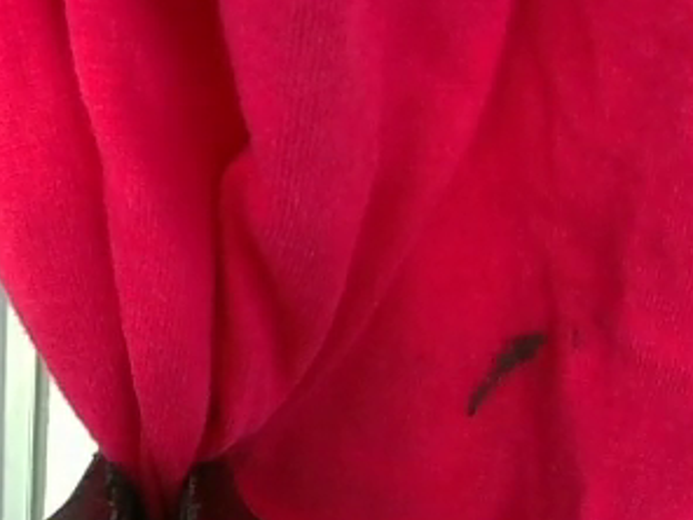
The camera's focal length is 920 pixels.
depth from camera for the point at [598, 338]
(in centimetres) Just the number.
16.1

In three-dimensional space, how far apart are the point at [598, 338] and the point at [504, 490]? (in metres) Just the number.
0.031

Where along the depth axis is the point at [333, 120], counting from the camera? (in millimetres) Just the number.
129

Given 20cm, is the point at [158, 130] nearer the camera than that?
Yes.

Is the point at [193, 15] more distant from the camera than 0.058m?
Yes.

